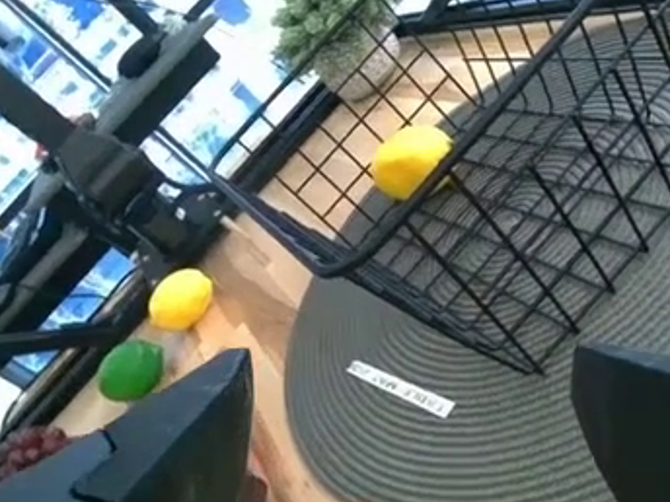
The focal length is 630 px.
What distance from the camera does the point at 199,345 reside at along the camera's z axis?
0.592 m

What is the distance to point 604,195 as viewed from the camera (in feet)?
1.125

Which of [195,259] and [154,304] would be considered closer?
[154,304]

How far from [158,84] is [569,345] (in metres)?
0.976

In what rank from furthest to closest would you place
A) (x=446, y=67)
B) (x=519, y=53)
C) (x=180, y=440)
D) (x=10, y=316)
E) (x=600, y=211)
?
1. (x=10, y=316)
2. (x=446, y=67)
3. (x=519, y=53)
4. (x=600, y=211)
5. (x=180, y=440)

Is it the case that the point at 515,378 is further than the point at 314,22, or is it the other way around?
the point at 314,22

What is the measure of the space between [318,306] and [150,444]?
0.417 m

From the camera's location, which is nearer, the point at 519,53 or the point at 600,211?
the point at 600,211

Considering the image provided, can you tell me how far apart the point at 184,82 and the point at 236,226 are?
502mm

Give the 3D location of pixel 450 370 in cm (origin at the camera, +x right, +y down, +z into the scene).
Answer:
(6.3, 6.5, 34.0)

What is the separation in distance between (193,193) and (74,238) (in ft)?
1.529

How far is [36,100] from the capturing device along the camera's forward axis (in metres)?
0.667

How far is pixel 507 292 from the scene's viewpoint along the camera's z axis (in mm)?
348

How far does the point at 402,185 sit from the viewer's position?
1.515ft

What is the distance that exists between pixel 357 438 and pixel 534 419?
0.112 meters

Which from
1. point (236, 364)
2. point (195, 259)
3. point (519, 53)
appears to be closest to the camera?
point (236, 364)

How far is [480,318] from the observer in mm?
352

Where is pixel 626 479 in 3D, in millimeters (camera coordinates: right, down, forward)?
(41, 32, 86)

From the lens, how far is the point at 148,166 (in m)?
0.724

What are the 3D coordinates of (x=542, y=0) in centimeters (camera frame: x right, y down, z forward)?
(18.5, -22.3, 55.7)

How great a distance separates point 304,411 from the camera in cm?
40.9

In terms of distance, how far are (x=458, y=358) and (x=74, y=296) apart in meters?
0.972

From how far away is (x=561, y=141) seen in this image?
40.4 cm
